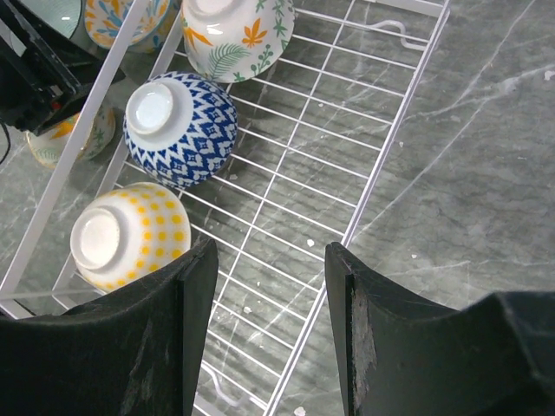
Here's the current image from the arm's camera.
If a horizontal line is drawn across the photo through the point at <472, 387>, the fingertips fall above it.
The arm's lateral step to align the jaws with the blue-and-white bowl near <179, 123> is 0.09 m to the left.
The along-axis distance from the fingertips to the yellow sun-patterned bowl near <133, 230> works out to 0.09 m.
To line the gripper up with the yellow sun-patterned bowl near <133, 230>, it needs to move 0.12 m to the left.
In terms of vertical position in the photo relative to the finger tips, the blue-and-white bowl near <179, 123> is further up.
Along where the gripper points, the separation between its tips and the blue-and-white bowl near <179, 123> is 0.16 m.
